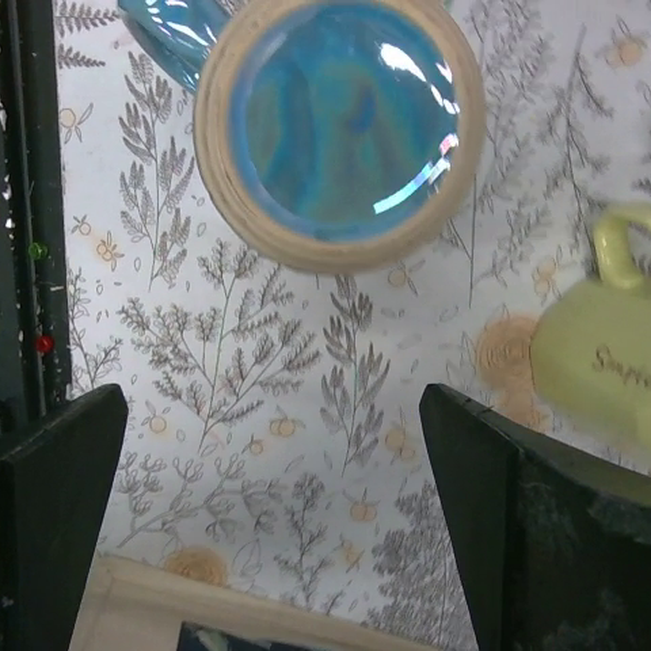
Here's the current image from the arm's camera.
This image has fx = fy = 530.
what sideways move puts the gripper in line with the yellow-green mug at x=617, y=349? Right by 5.7 inches
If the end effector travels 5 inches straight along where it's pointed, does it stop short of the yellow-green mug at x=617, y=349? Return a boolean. False
